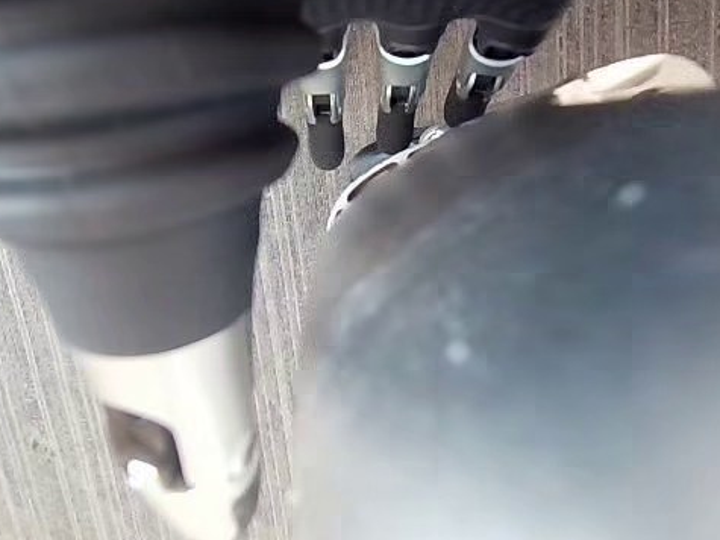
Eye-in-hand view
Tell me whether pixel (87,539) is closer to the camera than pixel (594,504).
No
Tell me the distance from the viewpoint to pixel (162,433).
Roughly 2.9 in
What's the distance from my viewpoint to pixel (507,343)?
Roughly 3.3 in
